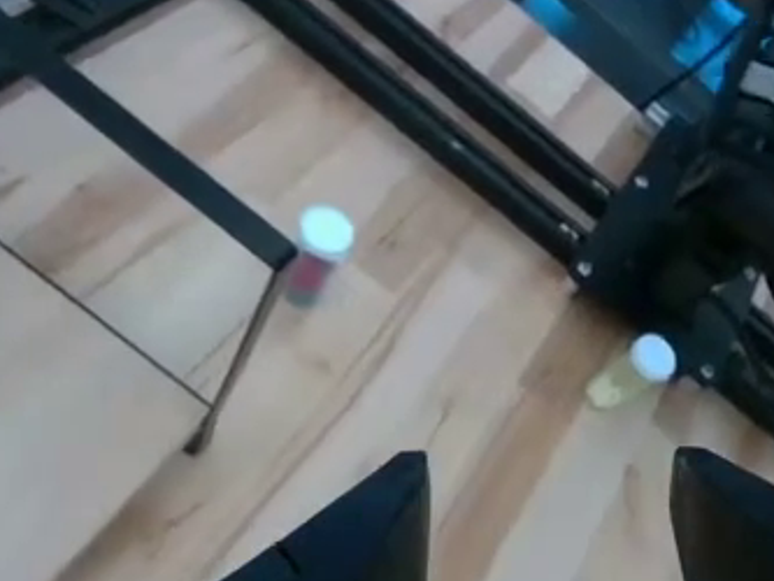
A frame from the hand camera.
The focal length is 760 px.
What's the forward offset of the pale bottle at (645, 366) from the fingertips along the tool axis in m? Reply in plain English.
Moving straight along its axis, the tool tip reaches the level of the pale bottle at (645, 366) after 0.301m.
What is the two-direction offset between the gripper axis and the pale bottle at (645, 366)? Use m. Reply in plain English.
In the end effector's frame, pointing the fingers straight at the pale bottle at (645, 366) calls for a shift of 0.081m to the right and 0.096m down.
